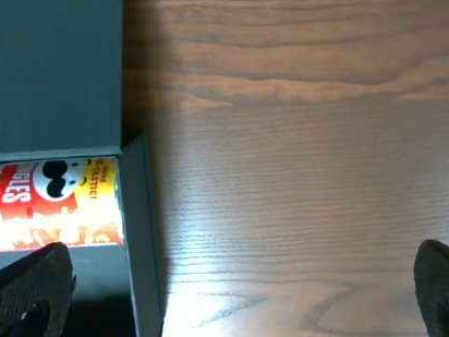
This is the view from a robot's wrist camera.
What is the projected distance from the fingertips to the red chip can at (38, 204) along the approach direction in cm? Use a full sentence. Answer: The approach-axis offset between the TCP and the red chip can at (38, 204) is 11.3 centimeters.
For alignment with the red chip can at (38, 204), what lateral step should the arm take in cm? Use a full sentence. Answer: I need to move sideways to line up with the red chip can at (38, 204), and the move is 12.7 centimeters left.
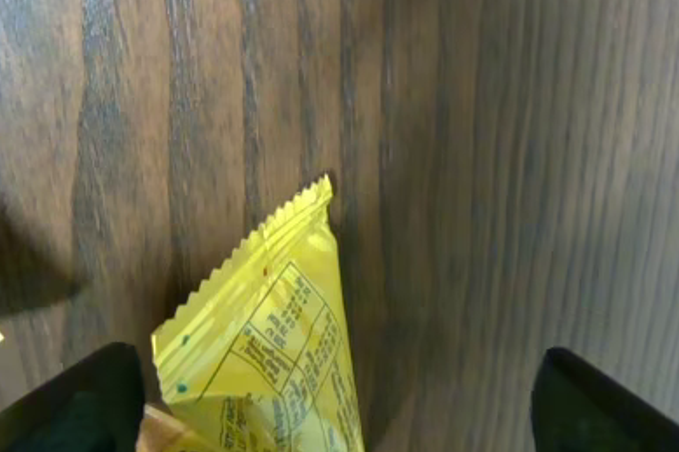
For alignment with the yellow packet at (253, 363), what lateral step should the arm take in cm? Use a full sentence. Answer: I need to move sideways to line up with the yellow packet at (253, 363), and the move is 1.1 centimeters left.
